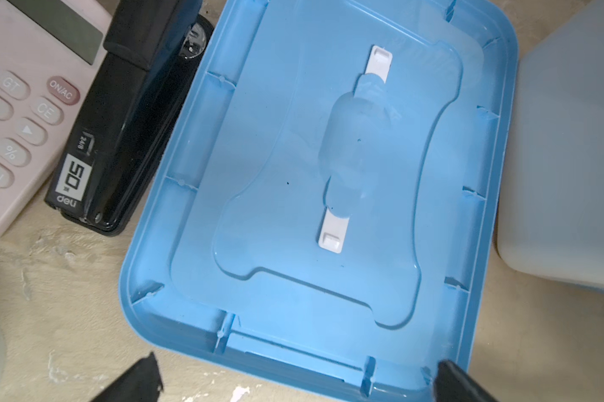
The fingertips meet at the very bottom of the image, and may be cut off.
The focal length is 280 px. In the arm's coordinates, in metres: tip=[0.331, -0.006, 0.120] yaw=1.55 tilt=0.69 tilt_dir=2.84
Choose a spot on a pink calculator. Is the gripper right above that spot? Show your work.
Pink calculator: pixel (4, 31)
Spot straight below the gripper: (258, 325)
Gap right in the picture ≈ -0.149 m
Gap up in the picture ≈ 0.158 m
Picture right, in the arm's axes = (cos(yaw), sin(yaw)) = (cos(1.55), sin(1.55)) = (0.021, 1.000)
Picture up, in the arm's axes = (-sin(yaw), cos(yaw)) = (-1.000, 0.021)
Move = gap right · picture right + gap up · picture up = -0.149 · (0.021, 1.000) + 0.158 · (-1.000, 0.021) = (-0.161, -0.146) m
New position = tip + move = (0.331, -0.006) + (-0.161, -0.146) = (0.170, -0.152) m
Distance to move = √((-0.161)² + (-0.146)²) = 0.217 m
Lined up (within 0.02 m)? 0.217 ≥ 0.02, so no
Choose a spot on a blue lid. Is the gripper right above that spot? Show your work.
Blue lid: pixel (299, 139)
Spot straight below the gripper: (258, 325)
Gap right in the picture ≈ 0.027 m
Gap up in the picture ≈ 0.125 m
Picture right, in the arm's axes = (cos(yaw), sin(yaw)) = (cos(1.55), sin(1.55)) = (0.021, 1.000)
Picture up, in the arm's axes = (-sin(yaw), cos(yaw)) = (-1.000, 0.021)
Move = gap right · picture right + gap up · picture up = 0.027 · (0.021, 1.000) + 0.125 · (-1.000, 0.021) = (-0.124, 0.030) m
New position = tip + move = (0.331, -0.006) + (-0.124, 0.030) = (0.207, 0.024) m
Distance to move = √((-0.124)² + 0.030²) = 0.128 m
Lined up (within 0.02 m)? 0.128 ≥ 0.02, so no
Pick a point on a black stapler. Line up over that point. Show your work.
Black stapler: pixel (157, 36)
Spot straight below the gripper: (258, 325)
Gap right in the picture ≈ -0.062 m
Gap up in the picture ≈ 0.147 m
Picture right, in the arm's axes = (cos(yaw), sin(yaw)) = (cos(1.55), sin(1.55)) = (0.021, 1.000)
Picture up, in the arm's axes = (-sin(yaw), cos(yaw)) = (-1.000, 0.021)
Move = gap right · picture right + gap up · picture up = -0.062 · (0.021, 1.000) + 0.147 · (-1.000, 0.021) = (-0.148, -0.059) m
New position = tip + move = (0.331, -0.006) + (-0.148, -0.059) = (0.183, -0.065) m
Distance to move = √((-0.148)² + (-0.059)²) = 0.159 m
Lined up before moving (within 0.02 m)? 0.159 ≥ 0.02, so no
